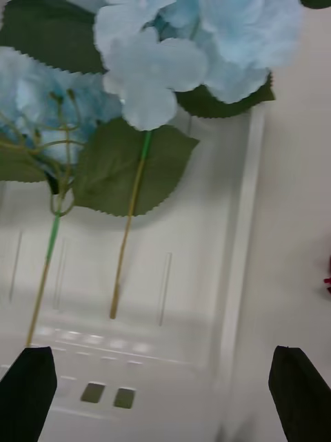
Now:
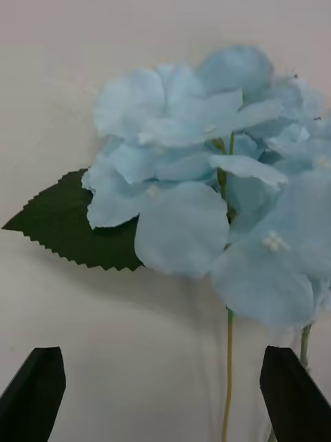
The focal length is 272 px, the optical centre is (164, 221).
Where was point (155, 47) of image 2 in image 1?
out of view
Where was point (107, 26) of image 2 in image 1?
out of view
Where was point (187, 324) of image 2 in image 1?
out of view
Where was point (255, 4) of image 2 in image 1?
out of view
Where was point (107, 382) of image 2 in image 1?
out of view
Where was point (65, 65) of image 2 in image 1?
out of view
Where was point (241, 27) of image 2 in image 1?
out of view
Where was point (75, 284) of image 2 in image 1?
out of view
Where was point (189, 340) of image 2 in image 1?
out of view
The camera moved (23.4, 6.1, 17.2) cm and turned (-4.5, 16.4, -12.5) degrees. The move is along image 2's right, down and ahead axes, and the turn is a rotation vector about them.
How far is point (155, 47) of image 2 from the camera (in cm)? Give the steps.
Match in image 1: out of view, so can't triangulate
Depth ~ 17.9 cm
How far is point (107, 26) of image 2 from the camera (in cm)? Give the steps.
Match in image 1: out of view, so can't triangulate
Depth ~ 17.1 cm
